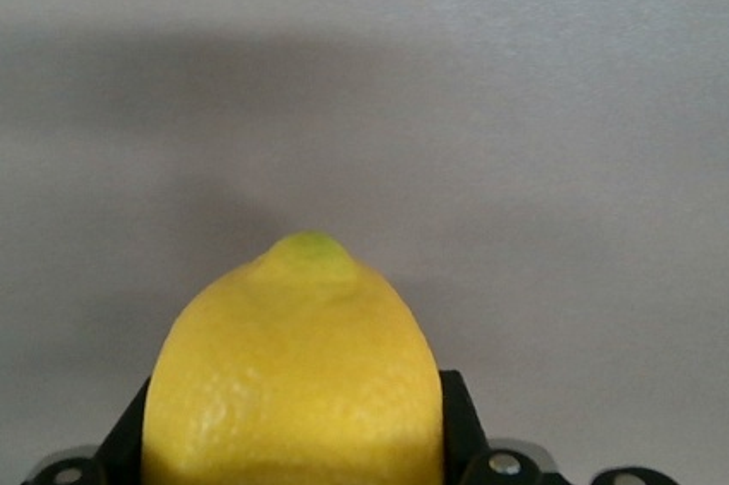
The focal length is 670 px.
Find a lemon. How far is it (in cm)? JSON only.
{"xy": [292, 439], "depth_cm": 11.3}
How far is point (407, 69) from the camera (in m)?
0.200
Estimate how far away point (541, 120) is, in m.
0.202
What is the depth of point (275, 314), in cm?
13.1
